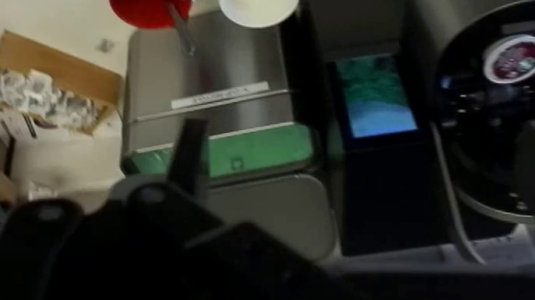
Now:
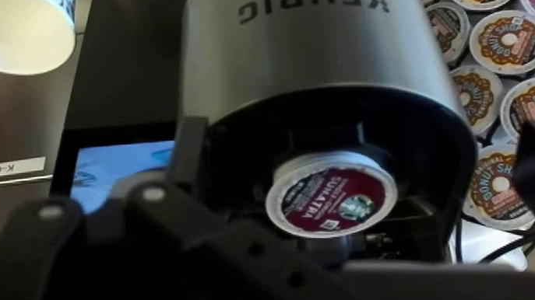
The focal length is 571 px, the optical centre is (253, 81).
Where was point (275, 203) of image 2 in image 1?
[489, 63]
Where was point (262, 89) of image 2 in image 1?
[495, 5]
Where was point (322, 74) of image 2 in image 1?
out of view
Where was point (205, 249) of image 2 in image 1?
on the gripper
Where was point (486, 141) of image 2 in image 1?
out of view
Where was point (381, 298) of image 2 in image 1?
on the gripper
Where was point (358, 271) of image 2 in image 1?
on the gripper
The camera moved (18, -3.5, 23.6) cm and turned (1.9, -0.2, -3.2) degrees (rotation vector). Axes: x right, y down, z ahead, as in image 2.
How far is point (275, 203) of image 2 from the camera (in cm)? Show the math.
Same point in image 1: (489, 63)
Lens distortion: small
Without the rotation = (489, 63) rotated by (-1.9, 0.2, 3.2) degrees = (491, 95)
Parallax in x = 491 - 275 = 216 px
Pixels from centre = 491 - 253 = 238 px
Depth = (focal length * move right - pixels from centre * move ahead) / parallax = (571 * 18 - 238 * 23.6) / 216 = (10278 - 5616.8) / 216 = 4661.2 / 216 = 21.6 cm
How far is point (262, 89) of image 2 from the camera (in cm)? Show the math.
Same point in image 1: (495, 5)
Lens distortion: small
Without the rotation = (495, 5) rotated by (-1.9, 0.2, 3.2) degrees = (500, 38)
Parallax in x = 500 - 262 = 238 px
Pixels from centre = 500 - 253 = 247 px
Depth = (focal length * move right - pixels from centre * move ahead) / parallax = (571 * 18 - 247 * 23.6) / 238 = (10278 - 5829.2) / 238 = 4448.8 / 238 = 18.7 cm
